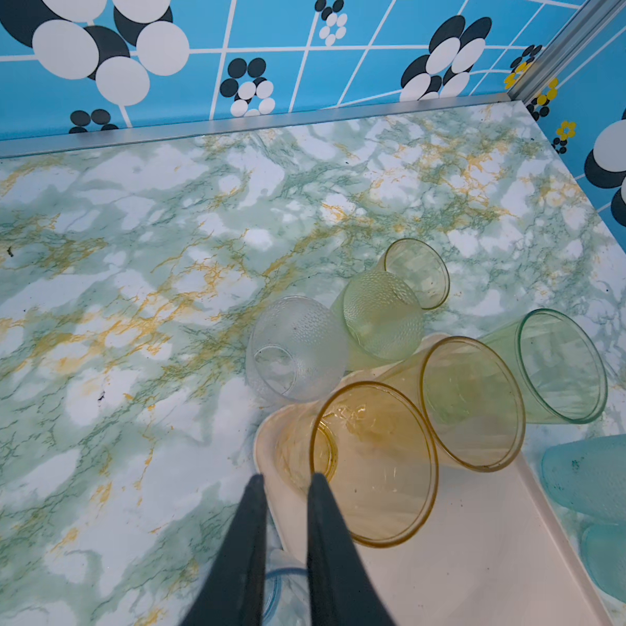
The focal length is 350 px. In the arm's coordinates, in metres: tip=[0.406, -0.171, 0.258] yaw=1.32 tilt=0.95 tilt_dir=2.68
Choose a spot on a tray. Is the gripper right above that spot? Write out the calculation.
Tray: at (488, 566)
Going straight down, the gripper lands at: (205, 480)
Gap right in the image ≈ 0.278 m
Gap up in the image ≈ -0.073 m
Image right, in the arm's axes = (cos(yaw), sin(yaw)) = (cos(1.32), sin(1.32)) = (0.248, 0.969)
Image up, in the arm's axes = (-sin(yaw), cos(yaw)) = (-0.969, 0.248)
Move = gap right · image right + gap up · image up = 0.278 · (0.248, 0.969) + (-0.073) · (-0.969, 0.248) = (0.140, 0.251) m
Target = tip + move = (0.406, -0.171) + (0.140, 0.251) = (0.546, 0.080) m
Length of the move = √(0.140² + 0.251²) = 0.287 m
Lined up (within 0.02 m)? 0.287 ≥ 0.02, so no
